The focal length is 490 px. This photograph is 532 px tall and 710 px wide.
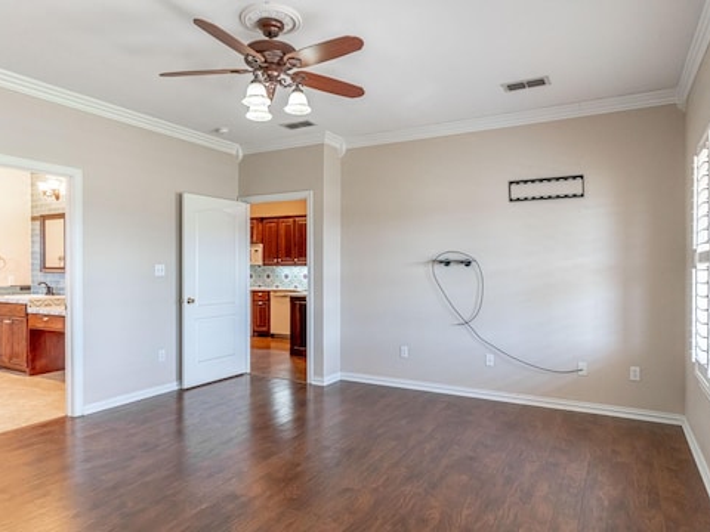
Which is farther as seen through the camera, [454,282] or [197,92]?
[454,282]

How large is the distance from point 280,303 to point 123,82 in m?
5.60

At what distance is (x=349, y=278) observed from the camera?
18.6 feet

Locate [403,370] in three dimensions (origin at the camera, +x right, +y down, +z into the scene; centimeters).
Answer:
(52, 113, 533)

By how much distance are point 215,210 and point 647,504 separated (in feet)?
15.5

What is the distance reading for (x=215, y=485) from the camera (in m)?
2.94

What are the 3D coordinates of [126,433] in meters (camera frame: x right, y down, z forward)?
(-1.79, 1.31, 3.84)

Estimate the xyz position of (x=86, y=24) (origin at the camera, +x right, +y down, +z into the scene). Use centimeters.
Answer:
(-163, -147, 298)

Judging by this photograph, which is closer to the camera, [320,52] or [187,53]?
[320,52]

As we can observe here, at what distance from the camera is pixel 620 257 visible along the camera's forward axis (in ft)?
14.1

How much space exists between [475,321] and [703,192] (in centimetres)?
231

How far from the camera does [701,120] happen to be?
328 cm

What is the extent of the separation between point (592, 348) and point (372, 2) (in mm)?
3435

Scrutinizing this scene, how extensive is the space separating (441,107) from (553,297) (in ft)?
6.72

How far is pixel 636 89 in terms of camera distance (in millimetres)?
4035

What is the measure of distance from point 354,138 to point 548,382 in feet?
10.6

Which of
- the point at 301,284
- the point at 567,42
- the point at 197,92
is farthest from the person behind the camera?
the point at 301,284

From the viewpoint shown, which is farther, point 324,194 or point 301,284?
point 301,284

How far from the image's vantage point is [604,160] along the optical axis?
14.3 feet

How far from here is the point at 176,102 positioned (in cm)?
437

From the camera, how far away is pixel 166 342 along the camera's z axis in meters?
5.12

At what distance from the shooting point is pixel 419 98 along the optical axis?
14.0 ft

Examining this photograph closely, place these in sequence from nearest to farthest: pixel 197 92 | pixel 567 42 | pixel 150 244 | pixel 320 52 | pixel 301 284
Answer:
1. pixel 320 52
2. pixel 567 42
3. pixel 197 92
4. pixel 150 244
5. pixel 301 284
